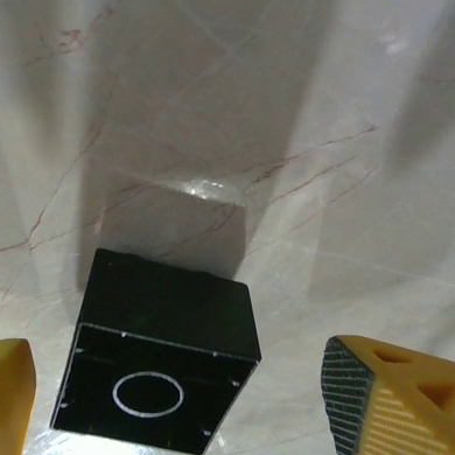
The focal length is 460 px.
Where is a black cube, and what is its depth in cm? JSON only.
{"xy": [161, 369], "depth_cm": 8.0}
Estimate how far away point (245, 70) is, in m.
0.076
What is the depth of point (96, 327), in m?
0.074
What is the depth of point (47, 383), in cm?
11.9
